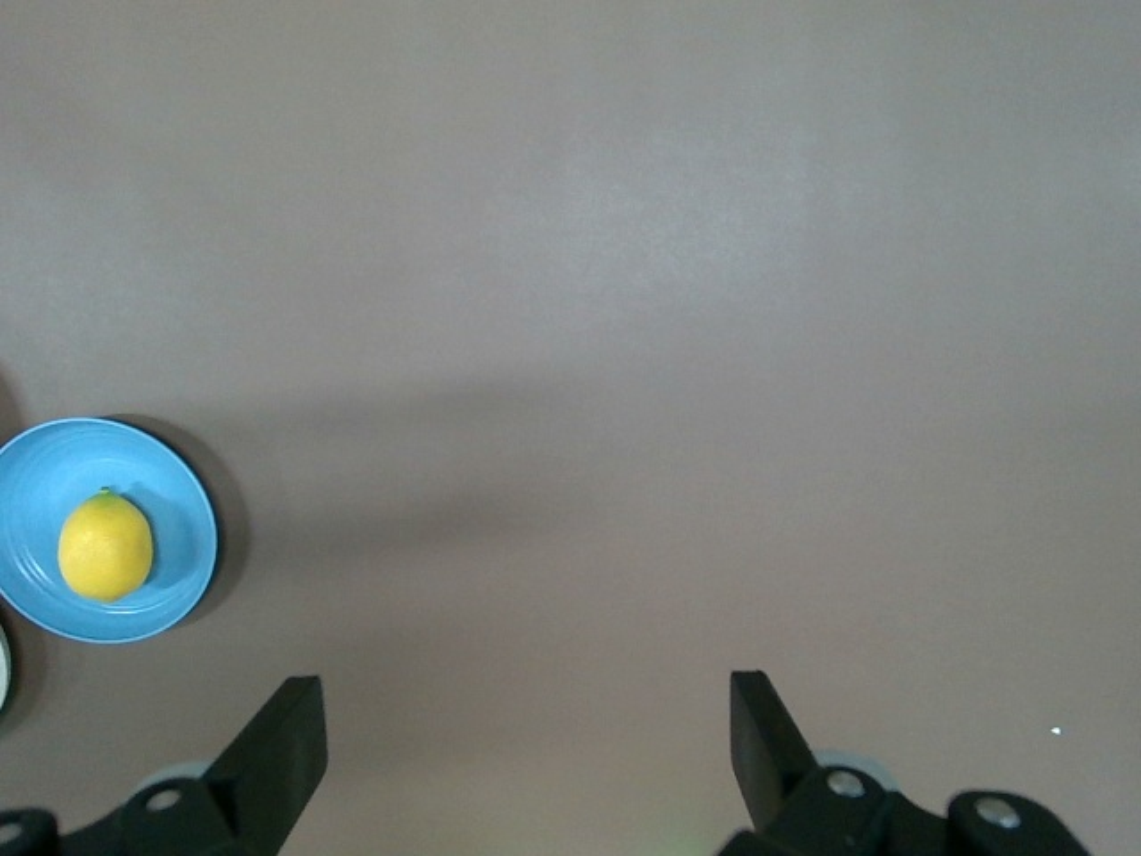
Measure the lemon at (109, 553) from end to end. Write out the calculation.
Physical span ≈ 7.6 cm
Edges: (70, 514), (139, 583)
Span in the image = √((139 − 70)² + (583 − 514)²) = 98 px
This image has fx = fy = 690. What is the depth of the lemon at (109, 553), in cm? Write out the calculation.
Depth = focal length × physical span / span in the image = 690 × 7.6 / 98 = 53.5 cm
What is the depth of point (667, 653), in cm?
63.5
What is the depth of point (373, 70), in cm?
54.0
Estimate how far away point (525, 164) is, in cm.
55.6
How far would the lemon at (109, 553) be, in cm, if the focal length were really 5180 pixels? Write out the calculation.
Depth = focal length × physical span / span in the image = 5180 × 7.6 / 98 = 401.7 cm
